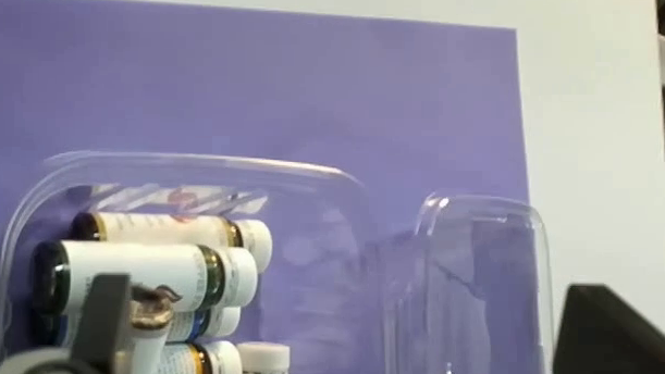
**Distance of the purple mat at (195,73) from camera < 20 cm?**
No

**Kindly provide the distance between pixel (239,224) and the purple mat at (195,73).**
6 cm

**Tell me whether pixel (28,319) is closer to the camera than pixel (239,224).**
Yes

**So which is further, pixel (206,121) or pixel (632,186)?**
Pixel (632,186)

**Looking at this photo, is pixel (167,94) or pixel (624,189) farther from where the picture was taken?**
Pixel (624,189)

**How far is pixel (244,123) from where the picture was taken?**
33 cm

